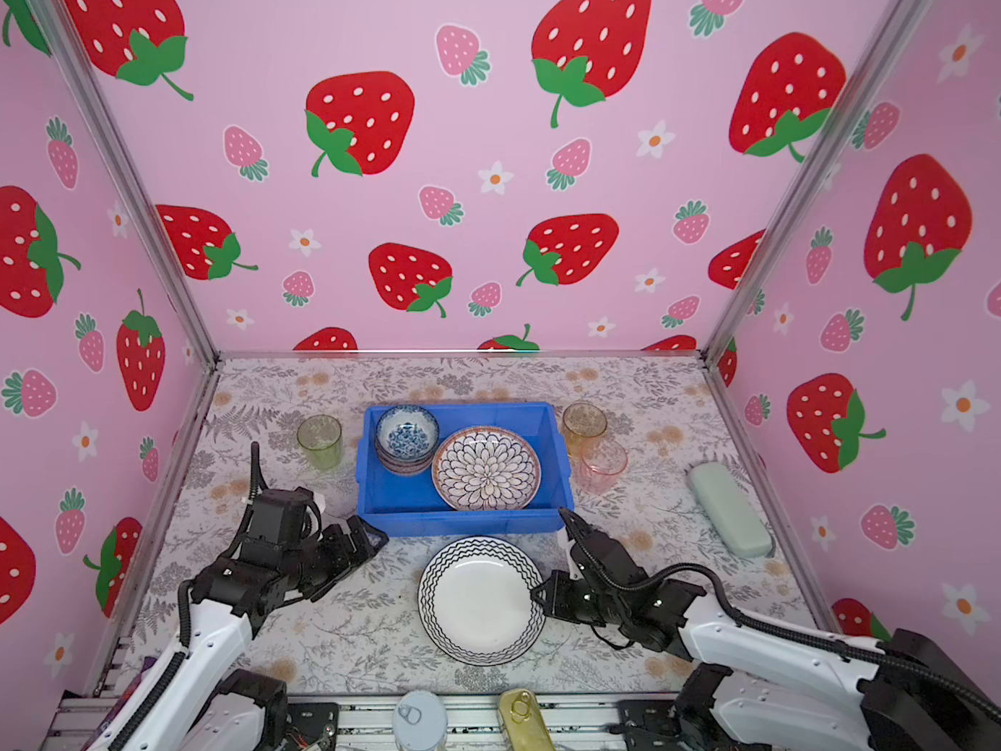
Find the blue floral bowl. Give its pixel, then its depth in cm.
(406, 432), 100.8 cm
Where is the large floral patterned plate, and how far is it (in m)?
(478, 469), 1.027 m
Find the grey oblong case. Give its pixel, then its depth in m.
(714, 486), 0.982 m
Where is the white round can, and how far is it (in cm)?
(420, 718), 71.7 cm
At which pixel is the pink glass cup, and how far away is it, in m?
(602, 464), 1.036 m
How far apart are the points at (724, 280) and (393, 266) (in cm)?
70.2
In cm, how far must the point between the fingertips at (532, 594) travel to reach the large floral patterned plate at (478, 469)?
26.0
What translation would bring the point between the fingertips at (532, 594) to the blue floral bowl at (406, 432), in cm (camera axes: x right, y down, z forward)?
-21.2, -25.5, 15.0
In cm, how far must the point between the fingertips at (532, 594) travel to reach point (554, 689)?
13.8
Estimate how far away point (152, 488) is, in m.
1.044
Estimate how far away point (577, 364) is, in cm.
123.2
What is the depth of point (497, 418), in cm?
104.3
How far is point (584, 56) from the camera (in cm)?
80.9
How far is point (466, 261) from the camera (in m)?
1.089
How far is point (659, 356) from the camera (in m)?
1.251
